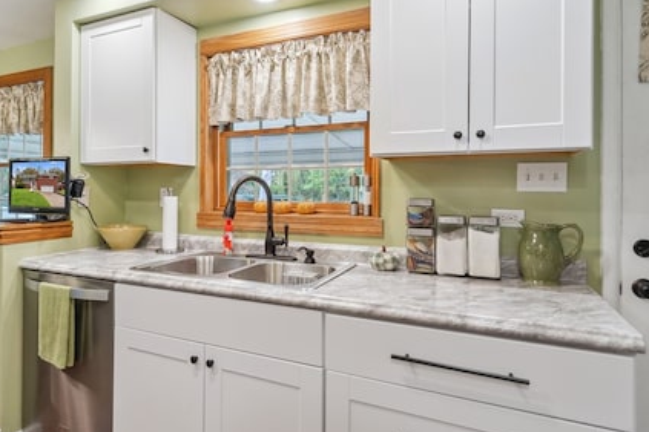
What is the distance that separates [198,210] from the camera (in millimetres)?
2577

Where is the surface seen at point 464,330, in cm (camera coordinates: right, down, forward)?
(39, 33, 133)

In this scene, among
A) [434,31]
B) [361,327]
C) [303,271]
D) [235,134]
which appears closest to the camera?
[361,327]

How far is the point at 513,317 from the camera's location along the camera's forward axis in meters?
1.31

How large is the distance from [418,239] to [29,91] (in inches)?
127

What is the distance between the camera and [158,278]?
1.73 metres

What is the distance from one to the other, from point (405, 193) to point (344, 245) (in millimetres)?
398

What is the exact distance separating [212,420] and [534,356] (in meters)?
1.14

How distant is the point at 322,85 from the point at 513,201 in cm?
107

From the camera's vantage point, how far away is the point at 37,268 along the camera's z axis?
6.47 feet

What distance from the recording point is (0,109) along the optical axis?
10.9 ft

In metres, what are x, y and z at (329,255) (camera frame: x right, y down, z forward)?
(0.01, 0.19, 2.22)

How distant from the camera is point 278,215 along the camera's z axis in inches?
94.2

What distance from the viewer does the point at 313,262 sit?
2.16 m

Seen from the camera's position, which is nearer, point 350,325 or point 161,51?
point 350,325

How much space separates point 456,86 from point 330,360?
1.10 m

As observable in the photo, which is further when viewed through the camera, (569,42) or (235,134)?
(235,134)

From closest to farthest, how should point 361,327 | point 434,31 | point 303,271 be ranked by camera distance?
1. point 361,327
2. point 434,31
3. point 303,271

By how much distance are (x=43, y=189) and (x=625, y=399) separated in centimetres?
264

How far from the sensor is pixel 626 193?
1792 millimetres

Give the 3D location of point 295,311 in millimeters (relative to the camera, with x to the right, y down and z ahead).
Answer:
(-108, 325, 1515)

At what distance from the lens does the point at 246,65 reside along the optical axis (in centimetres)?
242

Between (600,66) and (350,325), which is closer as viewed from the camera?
(350,325)
